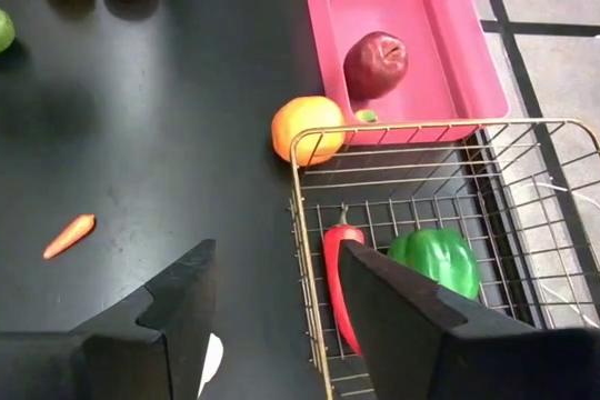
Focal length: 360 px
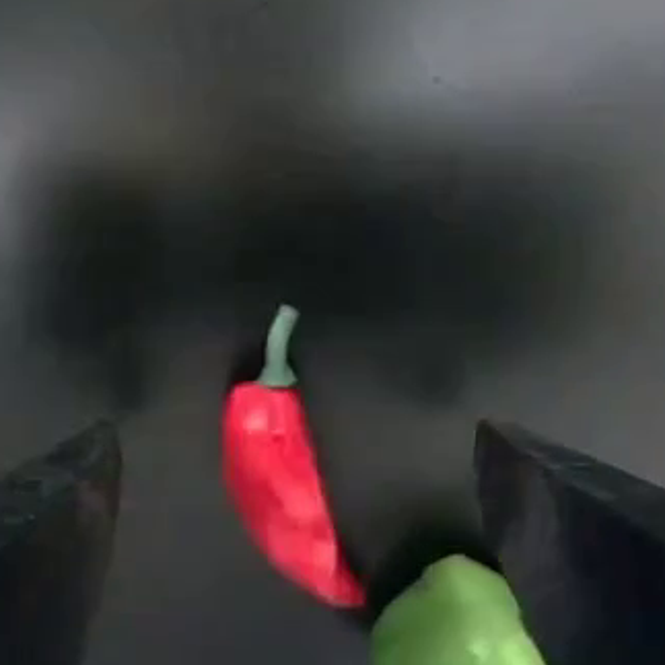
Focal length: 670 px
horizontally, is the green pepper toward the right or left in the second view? right
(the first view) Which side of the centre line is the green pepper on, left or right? right
